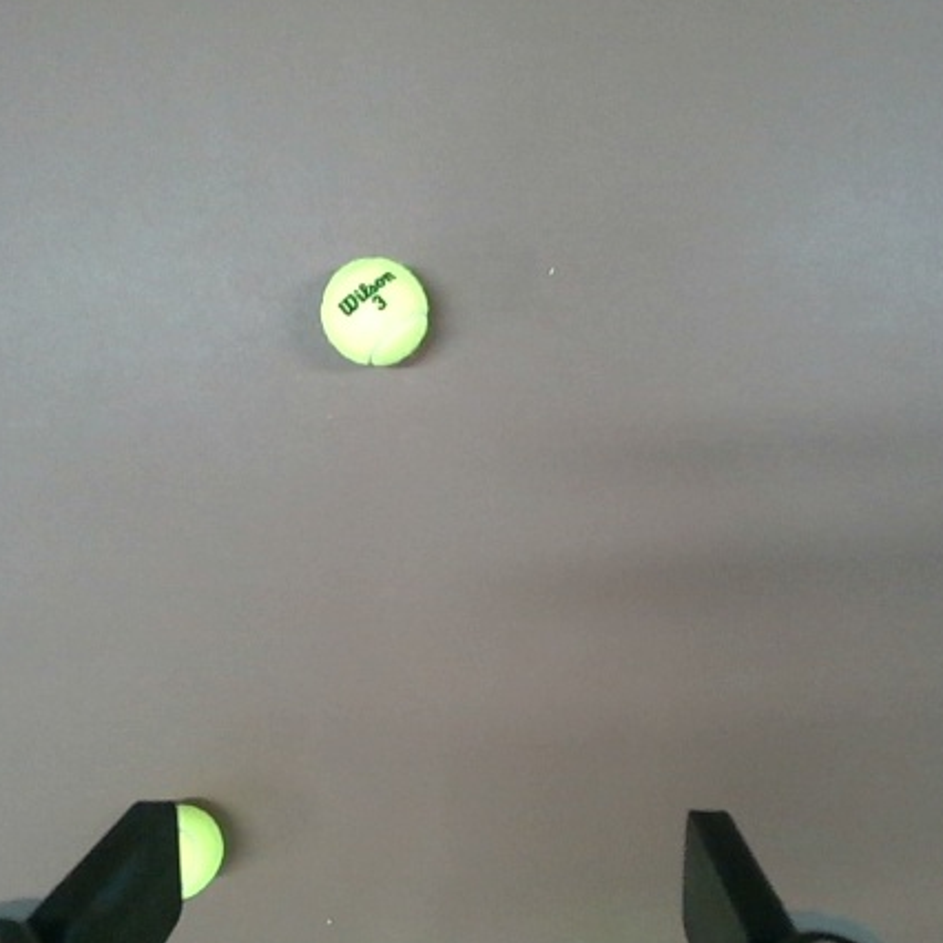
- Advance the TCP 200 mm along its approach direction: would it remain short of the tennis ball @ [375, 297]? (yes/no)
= yes
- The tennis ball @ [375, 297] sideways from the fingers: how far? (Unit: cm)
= left by 6.0
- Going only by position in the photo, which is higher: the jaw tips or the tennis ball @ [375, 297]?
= the tennis ball @ [375, 297]
